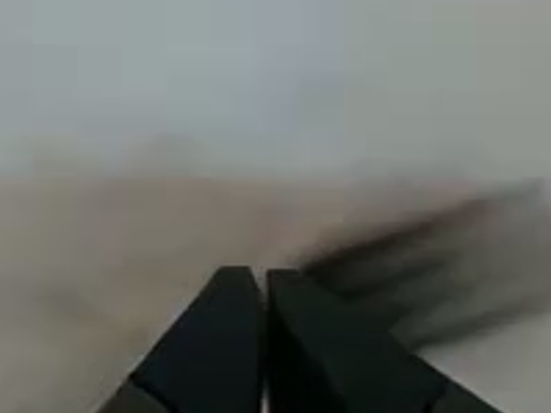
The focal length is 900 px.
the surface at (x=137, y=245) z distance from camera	6.2 inches.
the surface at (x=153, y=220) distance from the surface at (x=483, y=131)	2.4 inches.
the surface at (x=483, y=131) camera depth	6.6 inches.
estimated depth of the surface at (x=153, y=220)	6.2 inches.
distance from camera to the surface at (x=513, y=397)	6.6 inches.
